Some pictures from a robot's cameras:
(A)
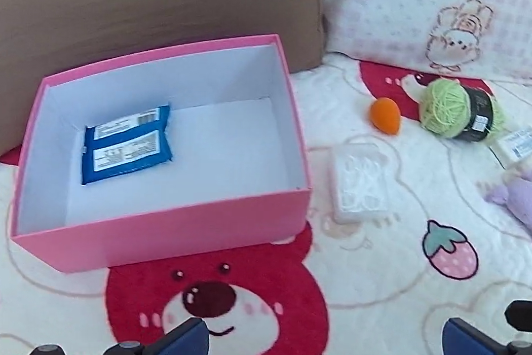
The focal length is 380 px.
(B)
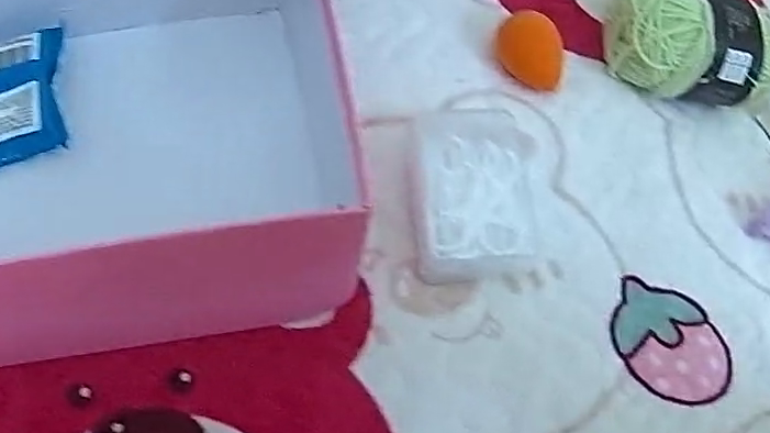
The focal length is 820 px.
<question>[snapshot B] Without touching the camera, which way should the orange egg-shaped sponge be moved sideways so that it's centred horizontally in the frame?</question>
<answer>Left</answer>
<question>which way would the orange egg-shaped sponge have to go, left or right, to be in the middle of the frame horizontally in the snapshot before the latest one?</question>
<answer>Left</answer>
